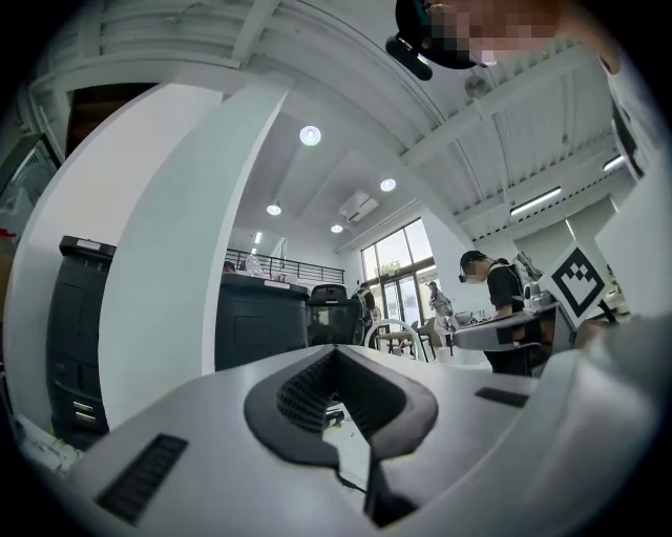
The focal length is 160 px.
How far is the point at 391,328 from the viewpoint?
596.7 centimetres

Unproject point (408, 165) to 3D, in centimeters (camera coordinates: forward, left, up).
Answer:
(159.5, -88.3, 120.7)

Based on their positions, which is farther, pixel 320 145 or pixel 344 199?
pixel 344 199

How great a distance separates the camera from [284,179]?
529.1 cm

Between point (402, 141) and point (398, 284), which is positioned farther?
point (398, 284)

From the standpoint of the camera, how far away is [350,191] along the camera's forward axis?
19.511ft

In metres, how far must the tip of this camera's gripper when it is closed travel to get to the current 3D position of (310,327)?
1.223

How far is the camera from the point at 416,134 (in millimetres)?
1370

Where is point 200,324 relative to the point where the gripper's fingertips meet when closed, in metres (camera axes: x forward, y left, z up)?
(0.108, 0.240, -0.047)

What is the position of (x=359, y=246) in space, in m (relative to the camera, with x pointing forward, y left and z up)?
(8.167, -1.313, 1.032)

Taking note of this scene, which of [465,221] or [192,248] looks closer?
[192,248]

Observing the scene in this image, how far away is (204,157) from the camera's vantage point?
0.291 metres

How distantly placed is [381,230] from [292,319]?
688.9cm

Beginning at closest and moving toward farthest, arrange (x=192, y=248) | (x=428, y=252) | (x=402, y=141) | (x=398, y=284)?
(x=192, y=248), (x=402, y=141), (x=428, y=252), (x=398, y=284)

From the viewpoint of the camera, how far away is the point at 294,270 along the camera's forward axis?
7059mm

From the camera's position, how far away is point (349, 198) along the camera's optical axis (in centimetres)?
624.9

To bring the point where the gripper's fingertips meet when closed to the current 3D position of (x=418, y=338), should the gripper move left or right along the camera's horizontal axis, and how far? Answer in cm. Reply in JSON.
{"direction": "right", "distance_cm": 25.9}

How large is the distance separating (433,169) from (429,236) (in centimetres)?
413.4

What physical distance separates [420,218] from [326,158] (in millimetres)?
4325

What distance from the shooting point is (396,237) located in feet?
22.118

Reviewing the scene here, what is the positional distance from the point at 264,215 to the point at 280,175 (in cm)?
198.1

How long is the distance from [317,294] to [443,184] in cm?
250.6

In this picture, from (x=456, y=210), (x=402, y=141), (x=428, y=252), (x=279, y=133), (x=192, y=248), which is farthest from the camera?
(x=428, y=252)

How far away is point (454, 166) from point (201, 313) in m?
2.844

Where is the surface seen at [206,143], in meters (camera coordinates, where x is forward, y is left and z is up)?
(0.301, 0.356, 0.345)

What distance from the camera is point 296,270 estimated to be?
7.129 metres

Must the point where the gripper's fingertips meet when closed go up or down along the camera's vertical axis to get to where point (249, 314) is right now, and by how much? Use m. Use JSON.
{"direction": "down", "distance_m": 0.148}
